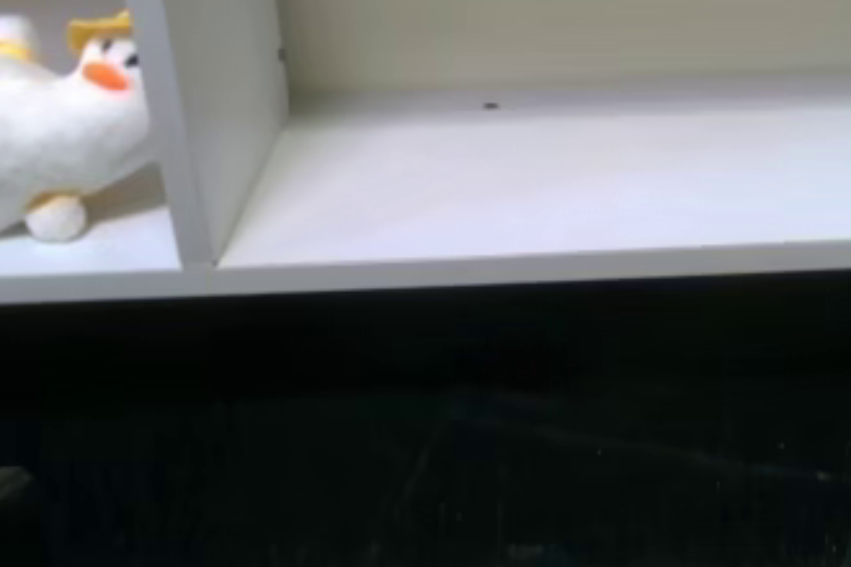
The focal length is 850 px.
> How far does the hand need to go straight ahead to be even with the white plush duck at (3, 135)? A rough figure will do.
Roughly 9 inches.
> Relative to my fingertips, how far to the side is the white plush duck at (3, 135)? A rough figure will do.
Left 7 inches.
